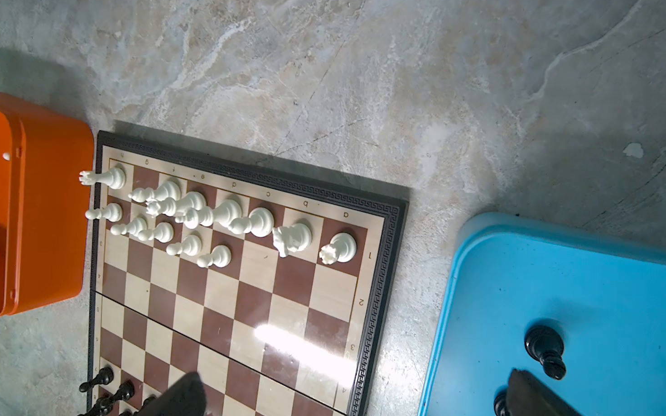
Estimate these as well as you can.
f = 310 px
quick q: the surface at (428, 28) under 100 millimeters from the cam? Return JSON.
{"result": false}
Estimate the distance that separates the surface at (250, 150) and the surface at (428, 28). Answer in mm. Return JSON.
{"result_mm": 151}
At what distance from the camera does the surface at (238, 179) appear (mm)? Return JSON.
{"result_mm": 238}
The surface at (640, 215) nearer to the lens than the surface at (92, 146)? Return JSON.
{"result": true}
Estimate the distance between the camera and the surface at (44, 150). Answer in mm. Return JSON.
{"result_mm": 294}
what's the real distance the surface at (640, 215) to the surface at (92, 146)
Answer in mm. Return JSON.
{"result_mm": 444}
